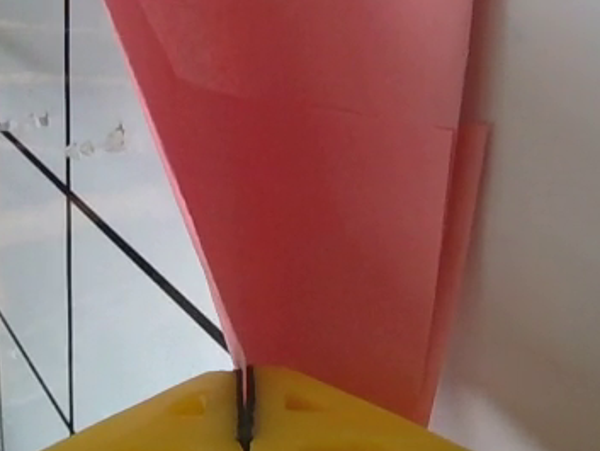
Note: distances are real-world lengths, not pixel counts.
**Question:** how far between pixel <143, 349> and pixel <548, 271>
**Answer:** Around 133 mm

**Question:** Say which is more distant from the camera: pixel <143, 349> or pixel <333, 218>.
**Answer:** Pixel <143, 349>

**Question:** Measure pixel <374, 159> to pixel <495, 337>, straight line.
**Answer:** Around 30 mm

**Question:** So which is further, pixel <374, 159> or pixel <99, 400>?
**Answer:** Pixel <99, 400>

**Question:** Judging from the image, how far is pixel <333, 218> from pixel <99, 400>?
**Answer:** Around 155 mm

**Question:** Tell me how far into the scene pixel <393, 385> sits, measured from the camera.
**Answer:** Around 108 mm

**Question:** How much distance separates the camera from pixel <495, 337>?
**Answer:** Around 98 mm

